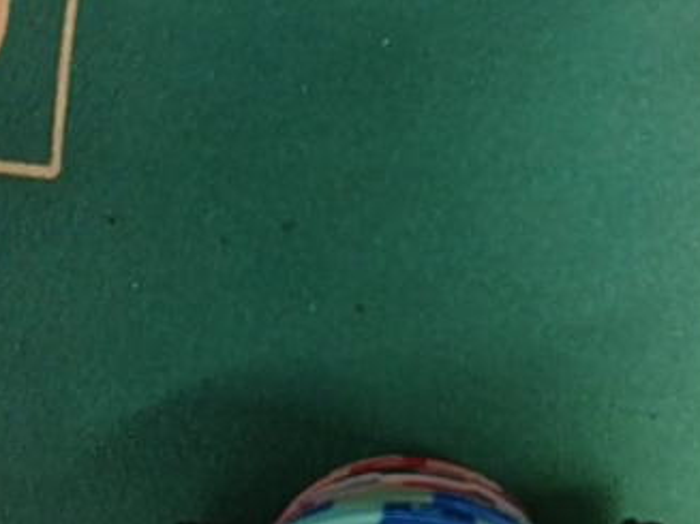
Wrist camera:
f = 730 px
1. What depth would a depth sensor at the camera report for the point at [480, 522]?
7 cm from the camera.
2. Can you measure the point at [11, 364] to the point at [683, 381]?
Roughly 10 cm.
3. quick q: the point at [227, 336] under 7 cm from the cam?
nope
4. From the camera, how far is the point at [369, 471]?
The camera is 9 cm from the point at [369, 471].
